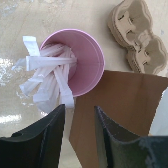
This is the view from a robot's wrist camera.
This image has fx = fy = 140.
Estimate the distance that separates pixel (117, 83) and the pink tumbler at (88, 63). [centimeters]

8.8

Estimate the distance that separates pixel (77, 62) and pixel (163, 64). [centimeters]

25.0

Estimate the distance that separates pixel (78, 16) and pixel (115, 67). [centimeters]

17.7

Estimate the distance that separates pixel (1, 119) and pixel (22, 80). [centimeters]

10.4

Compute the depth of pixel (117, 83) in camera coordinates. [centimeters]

21.6

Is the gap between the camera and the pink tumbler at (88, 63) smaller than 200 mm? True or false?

false

